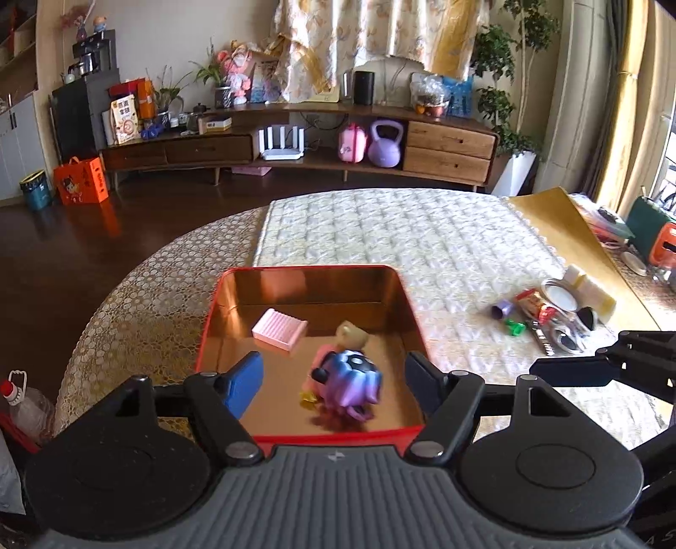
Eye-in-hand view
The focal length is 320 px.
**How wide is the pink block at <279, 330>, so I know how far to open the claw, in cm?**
4.8 centimetres

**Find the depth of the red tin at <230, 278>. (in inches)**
12.3 inches

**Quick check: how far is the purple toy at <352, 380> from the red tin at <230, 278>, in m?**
0.165 metres

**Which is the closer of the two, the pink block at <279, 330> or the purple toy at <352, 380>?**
the purple toy

